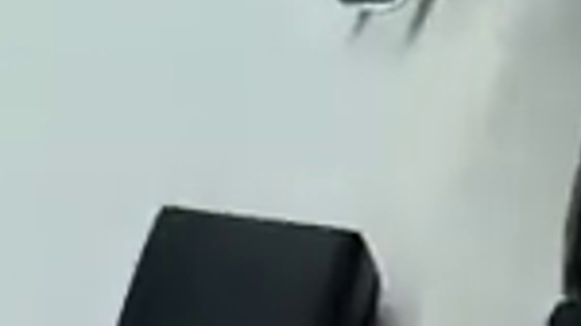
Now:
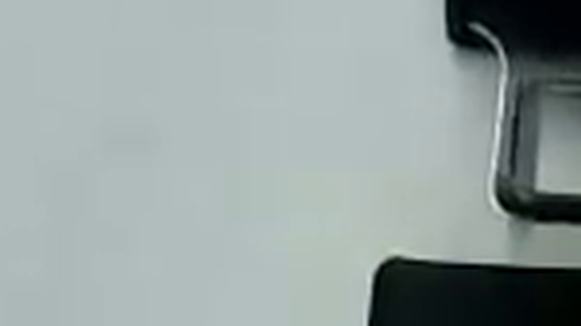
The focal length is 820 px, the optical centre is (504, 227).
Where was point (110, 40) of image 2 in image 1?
[85, 50]
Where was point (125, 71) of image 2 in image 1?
[90, 72]
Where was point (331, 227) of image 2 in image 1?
[193, 192]
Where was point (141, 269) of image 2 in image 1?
[62, 205]
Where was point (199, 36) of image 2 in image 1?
[145, 55]
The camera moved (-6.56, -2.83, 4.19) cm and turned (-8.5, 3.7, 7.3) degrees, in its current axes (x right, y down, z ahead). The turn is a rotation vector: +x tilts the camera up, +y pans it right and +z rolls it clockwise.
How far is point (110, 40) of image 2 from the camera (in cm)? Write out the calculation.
Match in image 1: (85, 50)
Lens distortion: too large to triangulate
Depth ≈ 17.9 cm
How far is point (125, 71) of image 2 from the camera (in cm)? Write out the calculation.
Match in image 1: (90, 72)
Lens distortion: too large to triangulate
Depth ≈ 17.5 cm
